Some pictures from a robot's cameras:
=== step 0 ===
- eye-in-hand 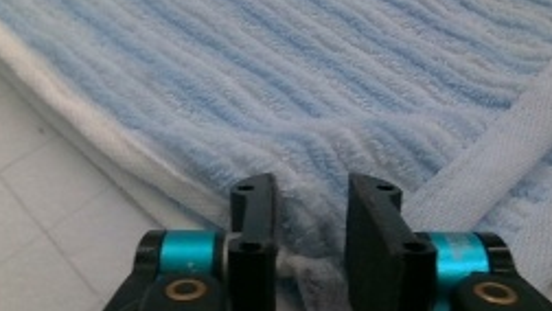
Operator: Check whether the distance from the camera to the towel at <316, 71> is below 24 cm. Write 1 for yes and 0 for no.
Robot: 1
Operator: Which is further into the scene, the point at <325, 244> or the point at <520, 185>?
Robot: the point at <520, 185>
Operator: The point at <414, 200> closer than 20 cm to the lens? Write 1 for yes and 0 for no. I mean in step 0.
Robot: 1
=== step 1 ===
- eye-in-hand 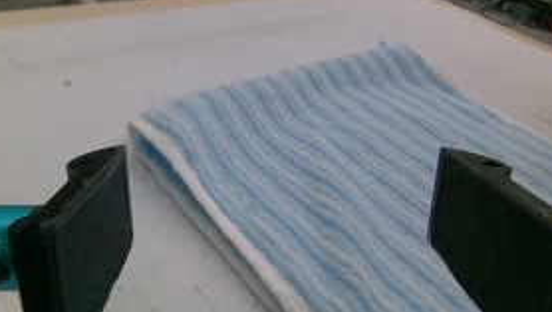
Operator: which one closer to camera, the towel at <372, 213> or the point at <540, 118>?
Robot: the towel at <372, 213>
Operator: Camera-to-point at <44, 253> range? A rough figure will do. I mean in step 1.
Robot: 6 cm
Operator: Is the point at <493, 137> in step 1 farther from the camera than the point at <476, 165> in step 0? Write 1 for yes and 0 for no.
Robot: 1
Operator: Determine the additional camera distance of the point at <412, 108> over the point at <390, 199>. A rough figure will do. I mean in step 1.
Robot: 9 cm
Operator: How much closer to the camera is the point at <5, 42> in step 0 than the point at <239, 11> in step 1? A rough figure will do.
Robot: 29 cm
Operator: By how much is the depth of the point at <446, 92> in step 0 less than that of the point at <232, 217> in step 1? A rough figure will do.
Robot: 6 cm
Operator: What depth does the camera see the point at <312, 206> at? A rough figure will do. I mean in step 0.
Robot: 10 cm
